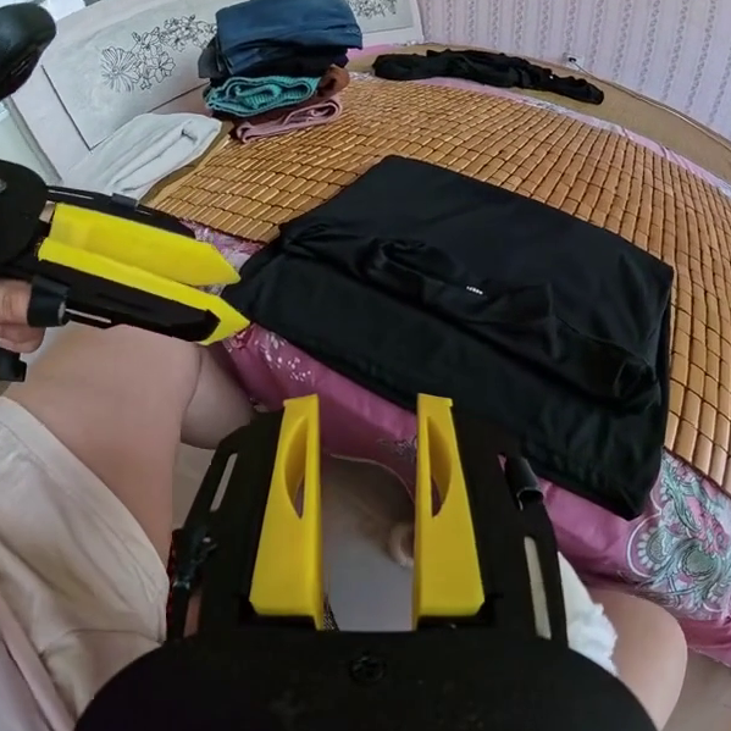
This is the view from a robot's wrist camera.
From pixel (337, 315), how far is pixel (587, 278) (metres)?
0.258 metres.
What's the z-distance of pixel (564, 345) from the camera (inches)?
10.4 inches.
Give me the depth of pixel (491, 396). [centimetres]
26.2 centimetres.
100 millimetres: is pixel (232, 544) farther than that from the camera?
No.
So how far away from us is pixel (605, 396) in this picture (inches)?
9.2 inches.
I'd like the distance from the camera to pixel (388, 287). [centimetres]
31.9 centimetres.
